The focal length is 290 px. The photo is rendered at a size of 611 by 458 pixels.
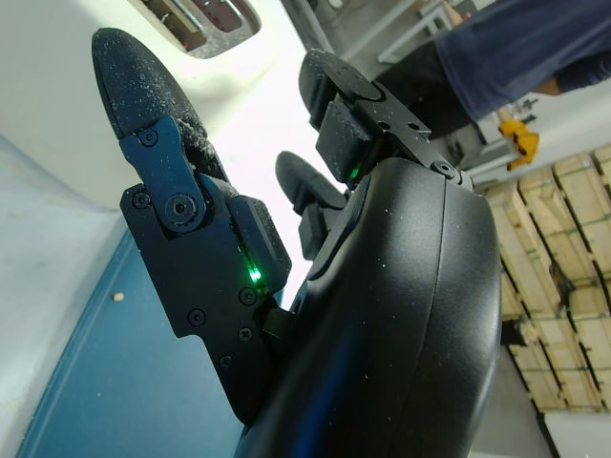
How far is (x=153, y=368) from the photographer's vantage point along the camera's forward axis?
0.704ft

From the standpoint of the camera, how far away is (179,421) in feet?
0.708

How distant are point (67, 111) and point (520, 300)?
2892 millimetres

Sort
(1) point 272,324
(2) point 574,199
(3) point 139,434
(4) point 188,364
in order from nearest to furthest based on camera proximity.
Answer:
(1) point 272,324, (3) point 139,434, (4) point 188,364, (2) point 574,199

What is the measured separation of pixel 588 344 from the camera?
79.02 inches

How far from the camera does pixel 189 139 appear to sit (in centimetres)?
7.4

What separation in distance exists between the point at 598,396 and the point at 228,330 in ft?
10.775

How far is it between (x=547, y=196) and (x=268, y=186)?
2640 mm

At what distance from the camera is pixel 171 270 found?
7.1 cm

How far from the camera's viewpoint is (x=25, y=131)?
0.176m

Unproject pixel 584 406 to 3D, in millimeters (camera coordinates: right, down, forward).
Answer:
(2254, 1426, 2114)

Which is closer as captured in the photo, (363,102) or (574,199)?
(363,102)

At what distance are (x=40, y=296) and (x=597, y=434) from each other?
3500 millimetres

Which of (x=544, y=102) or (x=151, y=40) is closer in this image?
(x=151, y=40)

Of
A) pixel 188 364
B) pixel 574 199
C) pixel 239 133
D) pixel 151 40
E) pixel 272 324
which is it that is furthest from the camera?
pixel 574 199

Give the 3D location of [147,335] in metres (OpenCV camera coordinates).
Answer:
(-0.113, 0.085, 0.219)

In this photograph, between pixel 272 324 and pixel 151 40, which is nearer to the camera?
pixel 272 324

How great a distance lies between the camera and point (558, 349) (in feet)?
7.042

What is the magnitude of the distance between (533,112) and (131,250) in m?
3.223

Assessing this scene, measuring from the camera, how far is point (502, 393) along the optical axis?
7.174 feet

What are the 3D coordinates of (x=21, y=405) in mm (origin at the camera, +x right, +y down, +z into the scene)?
(-160, 107, 161)

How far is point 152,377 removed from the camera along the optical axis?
21.2 centimetres
